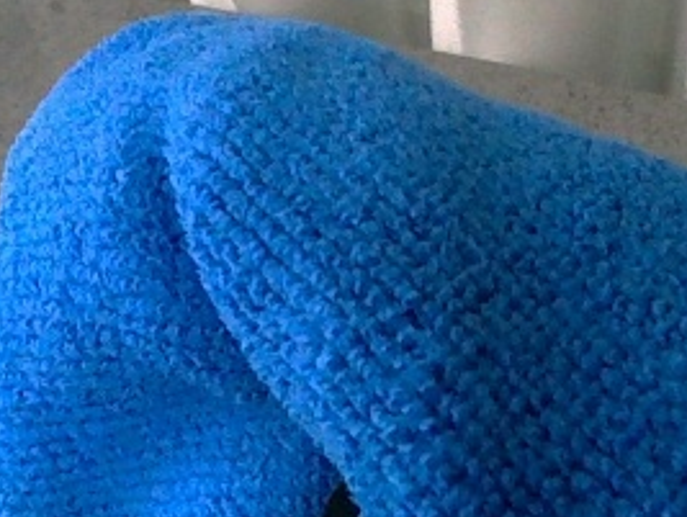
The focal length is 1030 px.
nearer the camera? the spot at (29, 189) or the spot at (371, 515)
That's the spot at (371, 515).
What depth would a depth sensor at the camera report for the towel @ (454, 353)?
7.2 centimeters or so.
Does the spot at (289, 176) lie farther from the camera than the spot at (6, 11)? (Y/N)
N
